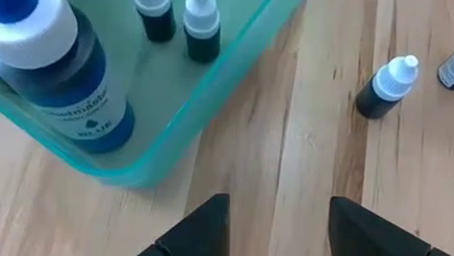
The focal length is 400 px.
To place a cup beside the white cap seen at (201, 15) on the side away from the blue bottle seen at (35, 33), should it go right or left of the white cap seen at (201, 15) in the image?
right
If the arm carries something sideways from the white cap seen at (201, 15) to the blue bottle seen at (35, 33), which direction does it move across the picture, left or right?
left
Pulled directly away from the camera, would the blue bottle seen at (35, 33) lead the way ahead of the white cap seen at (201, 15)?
no
